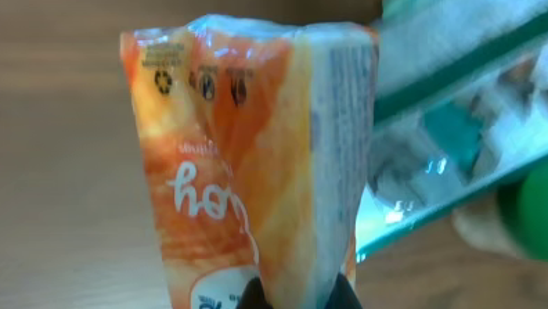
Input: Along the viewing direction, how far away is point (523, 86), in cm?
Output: 24.4 centimeters
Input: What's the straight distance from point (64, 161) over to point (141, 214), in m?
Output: 0.058 meters
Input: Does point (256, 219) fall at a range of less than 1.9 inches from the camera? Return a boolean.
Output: False
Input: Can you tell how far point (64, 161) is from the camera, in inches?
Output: 11.2 inches
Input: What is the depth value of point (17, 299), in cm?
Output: 27.6 centimeters
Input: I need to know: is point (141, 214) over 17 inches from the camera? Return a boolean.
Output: False
